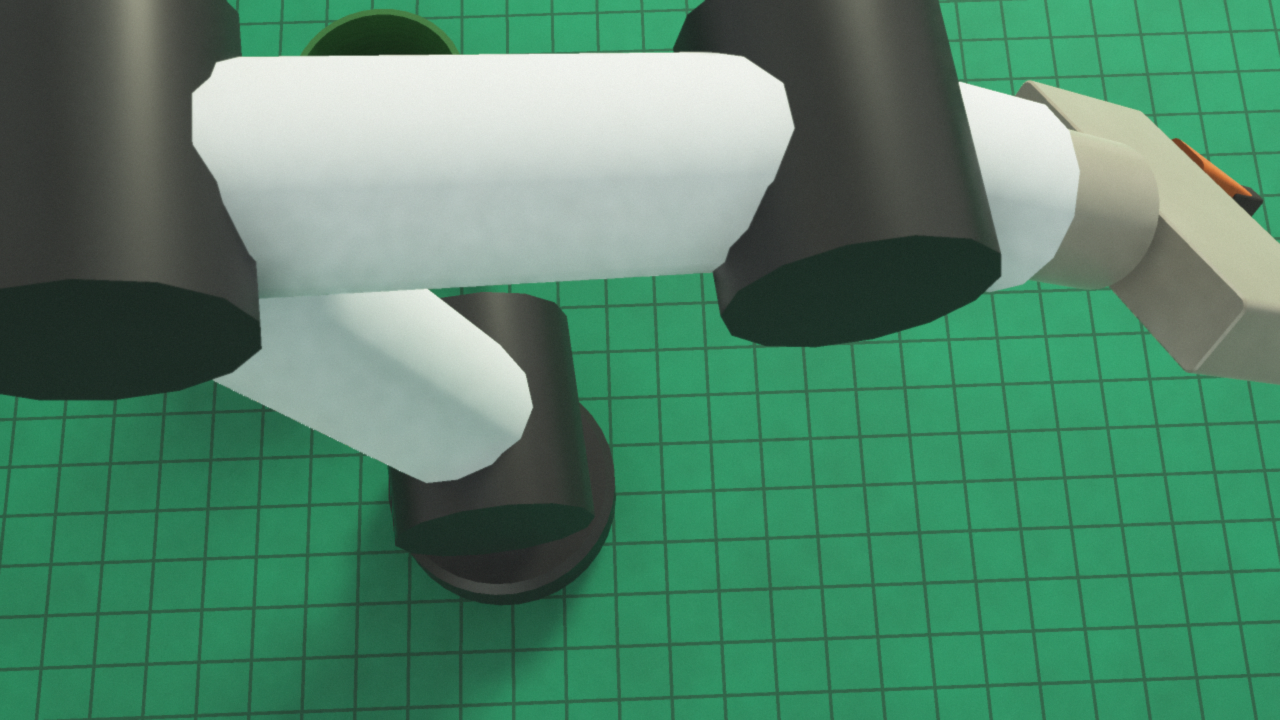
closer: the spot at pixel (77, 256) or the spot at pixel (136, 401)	The spot at pixel (77, 256)
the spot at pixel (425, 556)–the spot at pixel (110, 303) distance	0.353 meters
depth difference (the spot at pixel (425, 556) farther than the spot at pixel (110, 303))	0.338 meters
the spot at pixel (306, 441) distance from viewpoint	0.726 meters
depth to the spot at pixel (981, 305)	0.750 meters
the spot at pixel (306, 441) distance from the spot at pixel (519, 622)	0.137 meters
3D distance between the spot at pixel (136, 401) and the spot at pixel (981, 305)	0.419 meters
